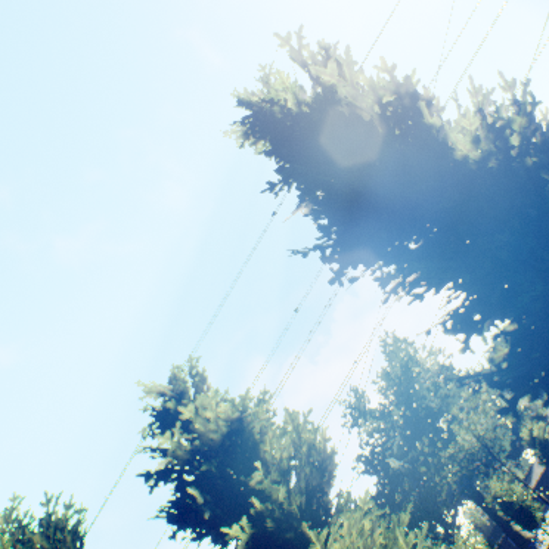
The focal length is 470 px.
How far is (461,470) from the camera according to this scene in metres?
72.5

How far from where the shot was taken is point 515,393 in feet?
18.1

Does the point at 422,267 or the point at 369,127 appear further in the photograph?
the point at 369,127

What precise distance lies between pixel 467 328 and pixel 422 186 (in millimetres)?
2212

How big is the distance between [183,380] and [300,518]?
3468 millimetres

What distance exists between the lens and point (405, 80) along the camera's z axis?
6321 mm

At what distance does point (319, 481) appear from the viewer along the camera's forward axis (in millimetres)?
8142

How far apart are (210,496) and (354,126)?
584 cm

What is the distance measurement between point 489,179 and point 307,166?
3105 mm

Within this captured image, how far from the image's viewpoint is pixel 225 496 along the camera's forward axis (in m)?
7.84

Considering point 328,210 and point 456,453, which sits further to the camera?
point 456,453

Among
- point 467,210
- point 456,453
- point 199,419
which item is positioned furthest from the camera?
point 456,453

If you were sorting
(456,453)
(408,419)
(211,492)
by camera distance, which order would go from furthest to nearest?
(408,419) > (456,453) > (211,492)

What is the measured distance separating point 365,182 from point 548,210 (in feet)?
8.33

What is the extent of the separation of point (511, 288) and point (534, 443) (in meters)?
49.7

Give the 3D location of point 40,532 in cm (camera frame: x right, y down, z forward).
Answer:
(-449, 497, 1132)

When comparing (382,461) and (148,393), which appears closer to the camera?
(148,393)

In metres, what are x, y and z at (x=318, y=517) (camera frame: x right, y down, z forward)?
(0.77, 3.69, 8.03)

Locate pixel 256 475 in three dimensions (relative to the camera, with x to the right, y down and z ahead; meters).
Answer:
(-0.18, 2.96, 7.86)

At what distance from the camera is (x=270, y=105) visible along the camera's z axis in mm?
8475

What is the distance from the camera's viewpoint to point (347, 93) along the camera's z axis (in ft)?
21.0

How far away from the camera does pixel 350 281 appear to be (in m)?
7.37

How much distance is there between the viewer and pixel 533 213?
249 inches
